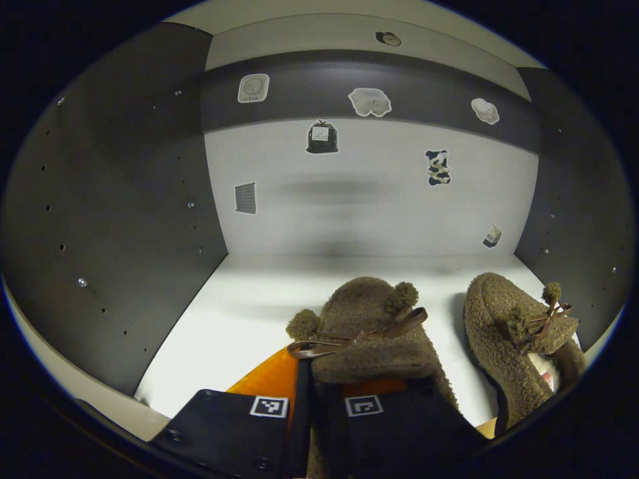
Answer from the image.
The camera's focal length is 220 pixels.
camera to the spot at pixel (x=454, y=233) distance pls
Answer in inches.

Looks like 10.6 inches.

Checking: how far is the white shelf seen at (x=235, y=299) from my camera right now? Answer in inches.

8.4 inches from the camera.

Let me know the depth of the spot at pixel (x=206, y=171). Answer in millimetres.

Close to 231 millimetres.

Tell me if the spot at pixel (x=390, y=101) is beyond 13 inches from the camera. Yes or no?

No

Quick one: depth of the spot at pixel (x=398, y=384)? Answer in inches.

Roughly 2.5 inches.

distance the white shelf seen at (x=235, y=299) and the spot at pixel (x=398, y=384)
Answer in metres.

The distance is about 0.195 metres.

